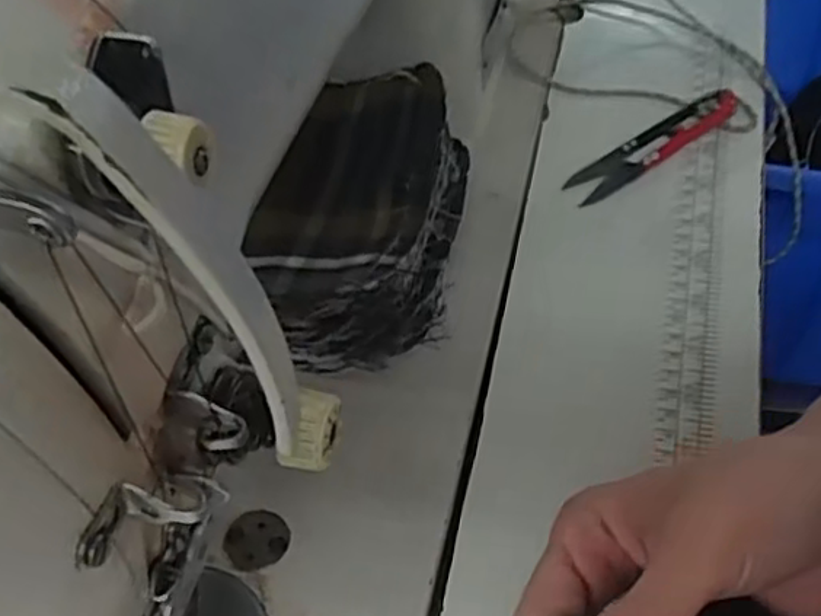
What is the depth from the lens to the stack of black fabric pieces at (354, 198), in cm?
36.4
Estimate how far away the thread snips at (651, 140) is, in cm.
43.6
